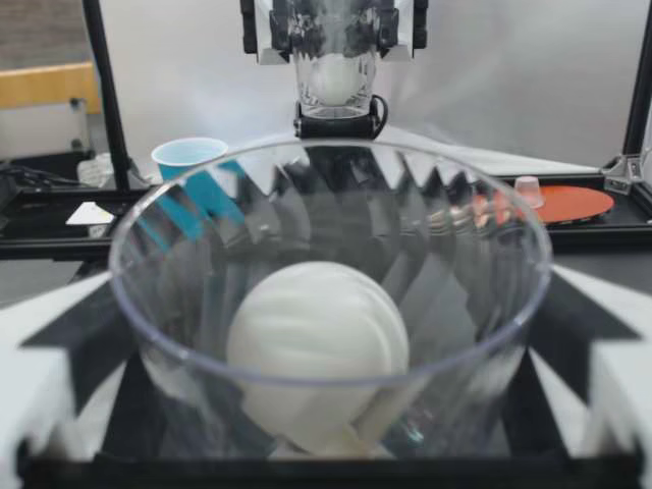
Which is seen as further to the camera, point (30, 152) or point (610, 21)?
point (30, 152)

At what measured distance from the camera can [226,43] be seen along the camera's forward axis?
3.180 ft

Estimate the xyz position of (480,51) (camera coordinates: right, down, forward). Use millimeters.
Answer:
(246, -316, 1013)

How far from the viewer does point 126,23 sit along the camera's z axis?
899mm

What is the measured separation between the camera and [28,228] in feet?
2.881

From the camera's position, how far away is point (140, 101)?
3.136 feet

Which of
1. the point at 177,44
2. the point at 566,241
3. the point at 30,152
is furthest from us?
the point at 30,152

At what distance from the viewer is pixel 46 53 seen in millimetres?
5286

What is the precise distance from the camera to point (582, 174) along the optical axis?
38.36 inches

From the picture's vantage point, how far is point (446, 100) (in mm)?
1075

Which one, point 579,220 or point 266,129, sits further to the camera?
point 266,129

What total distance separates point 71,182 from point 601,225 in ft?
2.534

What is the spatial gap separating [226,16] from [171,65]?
4.23 inches

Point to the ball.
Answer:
(317, 337)

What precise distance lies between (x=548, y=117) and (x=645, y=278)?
37.4cm

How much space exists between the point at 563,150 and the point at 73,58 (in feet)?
16.055

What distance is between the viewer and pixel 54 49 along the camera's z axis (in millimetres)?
5379

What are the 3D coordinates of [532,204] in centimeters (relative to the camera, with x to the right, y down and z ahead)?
(28.1, -6.7, 87.2)
